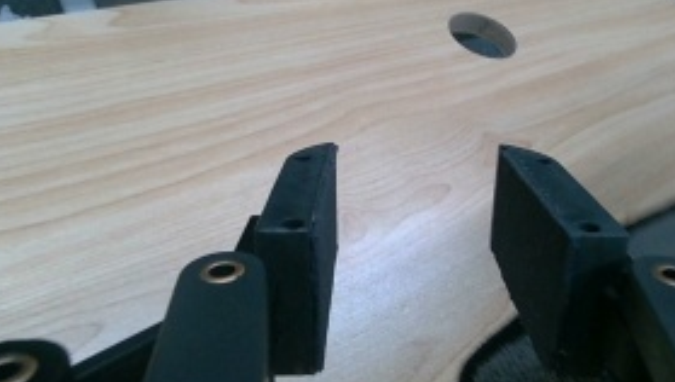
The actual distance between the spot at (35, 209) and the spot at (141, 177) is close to 0.041 m.
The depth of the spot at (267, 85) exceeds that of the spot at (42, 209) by 0.066 m.
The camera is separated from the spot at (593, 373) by 0.075 m.
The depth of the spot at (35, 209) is 0.213 m.
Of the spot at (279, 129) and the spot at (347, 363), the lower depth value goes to the spot at (347, 363).
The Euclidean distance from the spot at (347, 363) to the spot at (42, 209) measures 0.134 m.
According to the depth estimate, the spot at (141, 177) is 0.230 m from the camera.
